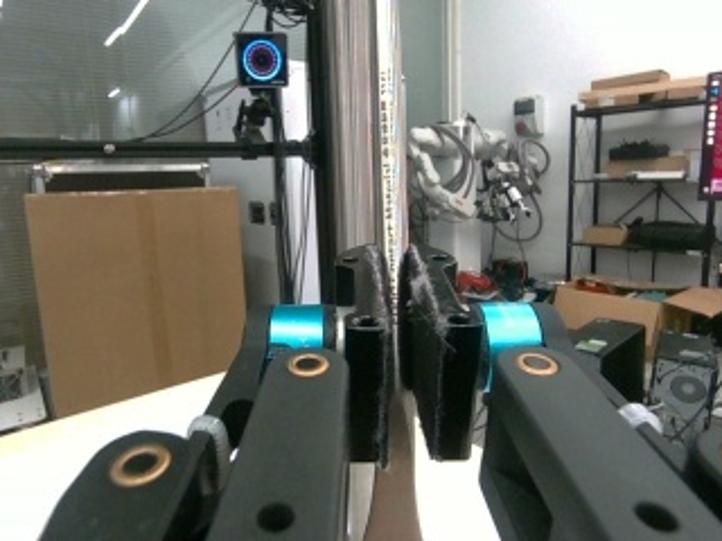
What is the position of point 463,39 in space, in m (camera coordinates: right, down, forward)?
(0.723, -1.638, 3.490)

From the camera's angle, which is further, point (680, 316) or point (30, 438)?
point (680, 316)

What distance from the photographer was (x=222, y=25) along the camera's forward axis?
2.562 metres

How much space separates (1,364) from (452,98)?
308.9 cm

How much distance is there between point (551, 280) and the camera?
3233 mm

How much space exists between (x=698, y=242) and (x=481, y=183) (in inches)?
46.68

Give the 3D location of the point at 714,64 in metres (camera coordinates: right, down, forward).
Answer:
(1.756, -1.029, 2.500)

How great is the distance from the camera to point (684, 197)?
106.14 inches

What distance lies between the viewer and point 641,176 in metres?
2.663

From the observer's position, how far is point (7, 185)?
2.259 metres

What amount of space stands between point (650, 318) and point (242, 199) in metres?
1.893

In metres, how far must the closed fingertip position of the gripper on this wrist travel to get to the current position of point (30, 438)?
0.566

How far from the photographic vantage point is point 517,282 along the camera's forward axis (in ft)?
10.489

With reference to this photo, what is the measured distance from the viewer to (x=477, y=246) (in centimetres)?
314.1

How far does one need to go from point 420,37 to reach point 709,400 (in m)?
2.742

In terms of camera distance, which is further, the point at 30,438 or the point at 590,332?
the point at 590,332

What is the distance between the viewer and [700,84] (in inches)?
95.34

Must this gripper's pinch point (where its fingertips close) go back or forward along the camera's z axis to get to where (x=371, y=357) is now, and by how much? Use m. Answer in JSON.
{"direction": "back", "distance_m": 0.035}

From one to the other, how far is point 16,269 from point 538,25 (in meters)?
3.269

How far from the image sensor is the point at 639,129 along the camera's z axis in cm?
281.4

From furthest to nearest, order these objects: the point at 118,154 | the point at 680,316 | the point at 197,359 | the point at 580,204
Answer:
the point at 580,204 → the point at 680,316 → the point at 197,359 → the point at 118,154

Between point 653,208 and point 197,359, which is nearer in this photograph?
point 197,359

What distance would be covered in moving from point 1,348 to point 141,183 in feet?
3.521

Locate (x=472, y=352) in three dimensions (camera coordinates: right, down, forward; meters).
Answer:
(0.017, 0.013, 0.077)

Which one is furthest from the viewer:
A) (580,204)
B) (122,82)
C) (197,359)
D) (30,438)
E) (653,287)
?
(580,204)

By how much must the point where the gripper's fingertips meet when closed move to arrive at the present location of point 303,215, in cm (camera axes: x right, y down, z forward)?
(-18.8, -18.2, 144.3)

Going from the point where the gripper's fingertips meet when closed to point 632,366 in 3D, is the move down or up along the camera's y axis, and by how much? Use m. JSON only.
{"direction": "down", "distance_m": 0.305}
